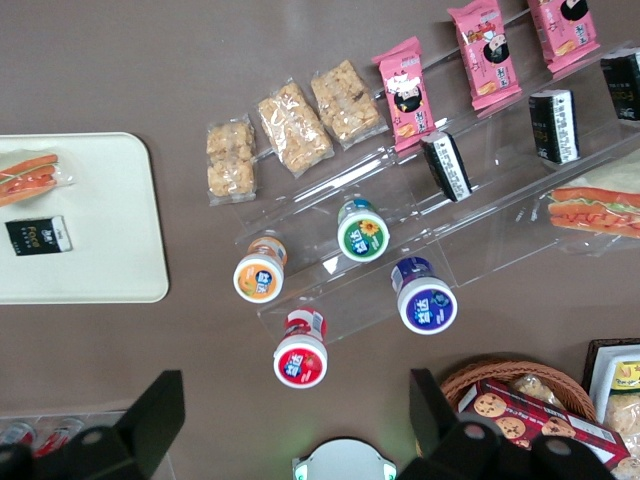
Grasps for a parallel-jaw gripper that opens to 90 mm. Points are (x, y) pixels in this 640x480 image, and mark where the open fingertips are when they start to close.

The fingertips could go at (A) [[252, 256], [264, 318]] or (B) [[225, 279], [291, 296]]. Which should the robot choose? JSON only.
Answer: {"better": "B", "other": "finger_hits_object"}

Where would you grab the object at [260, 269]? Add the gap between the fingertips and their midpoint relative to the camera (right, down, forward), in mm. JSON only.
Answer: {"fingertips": [[233, 257], [292, 283]], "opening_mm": 76, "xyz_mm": [-73, 35, 456]}

